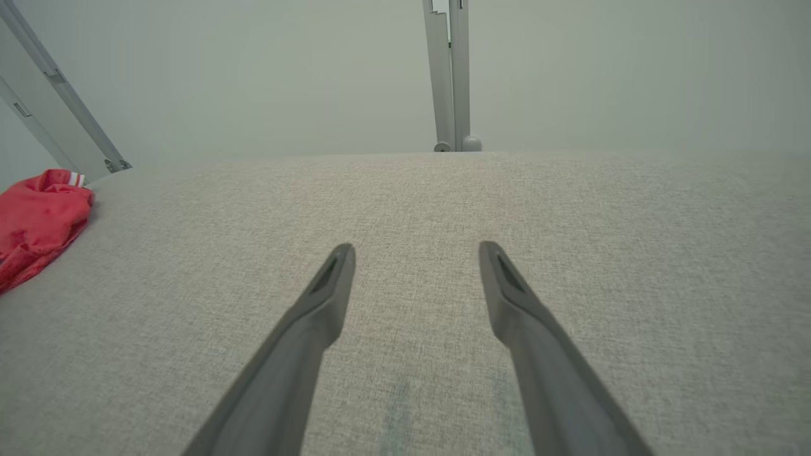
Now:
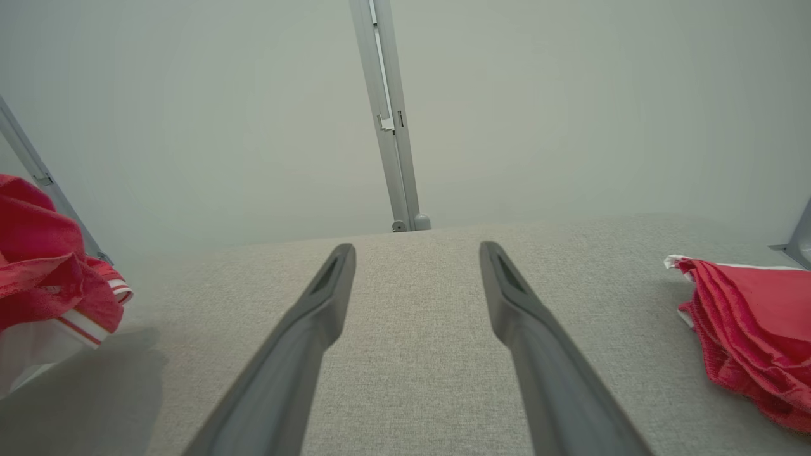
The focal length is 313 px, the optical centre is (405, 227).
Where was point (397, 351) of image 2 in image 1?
[440, 336]
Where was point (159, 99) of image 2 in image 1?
out of view
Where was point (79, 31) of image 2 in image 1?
out of view
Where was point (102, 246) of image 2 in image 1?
[123, 153]
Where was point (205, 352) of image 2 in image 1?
[167, 294]
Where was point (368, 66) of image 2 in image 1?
out of view
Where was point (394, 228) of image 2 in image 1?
[436, 150]
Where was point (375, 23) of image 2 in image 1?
out of view
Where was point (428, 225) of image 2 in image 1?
[478, 148]
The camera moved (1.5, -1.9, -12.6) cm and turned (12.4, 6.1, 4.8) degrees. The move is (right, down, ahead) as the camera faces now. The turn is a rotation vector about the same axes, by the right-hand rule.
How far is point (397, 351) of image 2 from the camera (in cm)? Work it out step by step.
In image 1: (440, 336)
Lens distortion: small
Without the rotation = (440, 336) rotated by (-12.4, -6.1, -4.8) degrees = (421, 416)
Disparity in y = 416 - 351 = 65 px
Pixels from centre = 416 - 227 = 189 px
Depth = (focal length * move down - pixels from centre * move ahead) / disparity = (313 * (-1.9) - 189 * (-12.6)) / 65 = (-594.7 - (-2381.4)) / 65 = 1786.7 / 65 = 27.5 cm
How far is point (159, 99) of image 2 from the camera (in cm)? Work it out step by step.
In image 1: out of view, so can't triangulate
Estimated depth ≈ 71.8 cm
